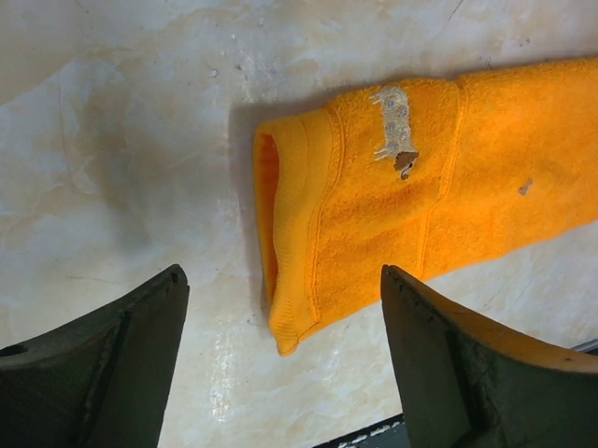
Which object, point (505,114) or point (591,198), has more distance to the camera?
Point (591,198) is deeper.
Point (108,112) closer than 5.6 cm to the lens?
no
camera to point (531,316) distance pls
Approximately 36.5 cm.
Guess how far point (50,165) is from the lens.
Somewhere near 13.0 cm.
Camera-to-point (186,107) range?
Looks like 14.4 cm.
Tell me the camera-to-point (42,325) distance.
Somewhere near 15.2 cm.
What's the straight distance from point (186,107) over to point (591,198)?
It comes to 30.0 cm.
